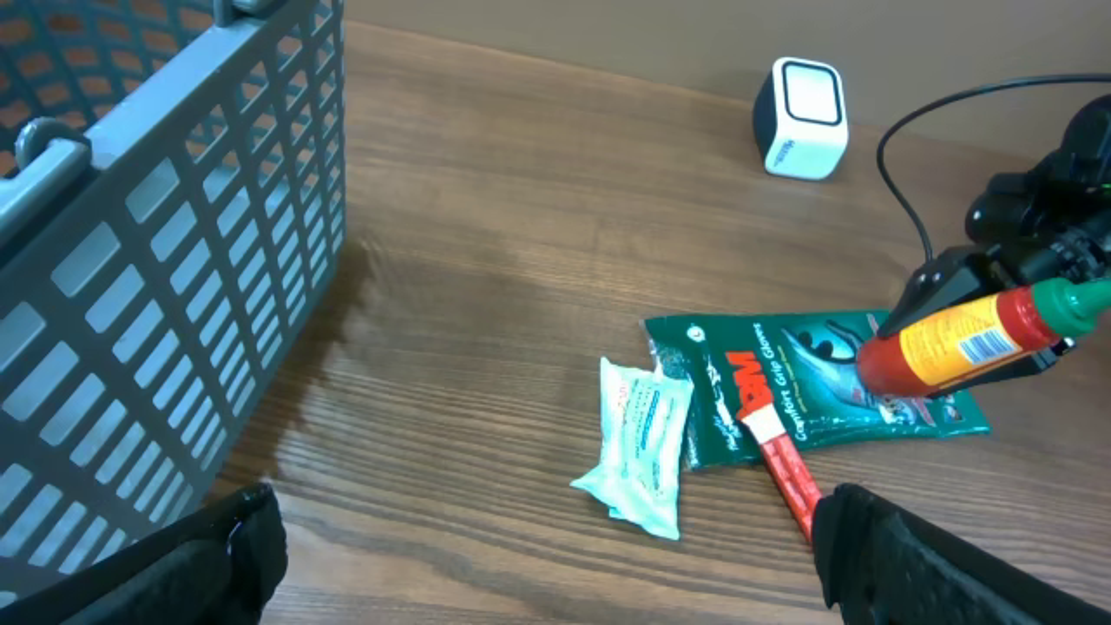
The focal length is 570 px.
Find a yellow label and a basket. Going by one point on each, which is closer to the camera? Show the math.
Yellow label: at (959, 341), depth ≈ 41.2 cm
Basket: at (170, 98), depth ≈ 18.7 cm
Compare the depths: 18.7 < 41.2
Answer: basket
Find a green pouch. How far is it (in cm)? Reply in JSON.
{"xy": [804, 346], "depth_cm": 50.8}
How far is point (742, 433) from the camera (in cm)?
44.6
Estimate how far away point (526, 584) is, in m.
0.369
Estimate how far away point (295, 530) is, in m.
0.362
